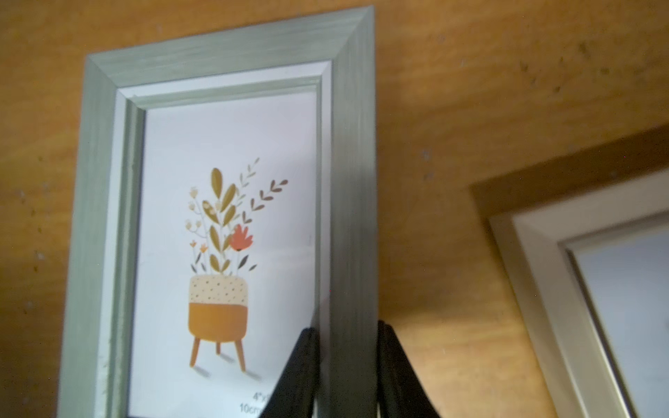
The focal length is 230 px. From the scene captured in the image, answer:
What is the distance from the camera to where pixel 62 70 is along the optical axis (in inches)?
6.80

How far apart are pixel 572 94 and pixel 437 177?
80mm

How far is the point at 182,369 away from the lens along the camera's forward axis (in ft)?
0.34

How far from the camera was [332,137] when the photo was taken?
0.314ft

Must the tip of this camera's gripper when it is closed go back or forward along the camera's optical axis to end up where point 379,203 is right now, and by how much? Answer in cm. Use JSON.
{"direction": "forward", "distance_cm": 3.8}

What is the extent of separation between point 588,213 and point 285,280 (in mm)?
134

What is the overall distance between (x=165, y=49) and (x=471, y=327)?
19.5 cm

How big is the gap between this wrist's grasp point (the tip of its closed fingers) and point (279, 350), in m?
0.02

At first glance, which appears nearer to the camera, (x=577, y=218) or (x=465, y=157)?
(x=577, y=218)

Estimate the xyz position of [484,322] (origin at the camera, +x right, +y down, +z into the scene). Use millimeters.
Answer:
(77, 54, 120)

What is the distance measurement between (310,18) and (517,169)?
124 millimetres

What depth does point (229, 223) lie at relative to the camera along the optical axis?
106mm

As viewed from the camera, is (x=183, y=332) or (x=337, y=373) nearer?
(x=337, y=373)

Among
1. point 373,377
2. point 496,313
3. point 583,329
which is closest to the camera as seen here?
point 373,377

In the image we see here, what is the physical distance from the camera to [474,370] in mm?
119

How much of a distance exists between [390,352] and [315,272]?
3.8 cm

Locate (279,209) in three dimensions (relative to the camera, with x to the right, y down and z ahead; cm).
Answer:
(-2.4, 0.0, 10.4)

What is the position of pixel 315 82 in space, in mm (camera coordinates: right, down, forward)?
(-8, -51, 102)

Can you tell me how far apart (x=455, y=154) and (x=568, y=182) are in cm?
5.7

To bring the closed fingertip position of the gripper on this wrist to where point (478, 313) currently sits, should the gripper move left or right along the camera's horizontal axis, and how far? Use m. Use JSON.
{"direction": "right", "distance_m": 0.074}

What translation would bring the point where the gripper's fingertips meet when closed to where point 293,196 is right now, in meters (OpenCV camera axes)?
(-0.018, -0.055, 0.008)

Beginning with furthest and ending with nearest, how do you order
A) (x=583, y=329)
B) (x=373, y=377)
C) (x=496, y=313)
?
1. (x=496, y=313)
2. (x=583, y=329)
3. (x=373, y=377)

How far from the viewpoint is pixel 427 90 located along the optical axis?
0.445 ft

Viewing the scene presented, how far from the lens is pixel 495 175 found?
0.413 feet

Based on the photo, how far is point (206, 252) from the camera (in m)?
0.11

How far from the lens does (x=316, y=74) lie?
3.92 inches

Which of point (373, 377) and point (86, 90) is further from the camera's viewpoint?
point (86, 90)
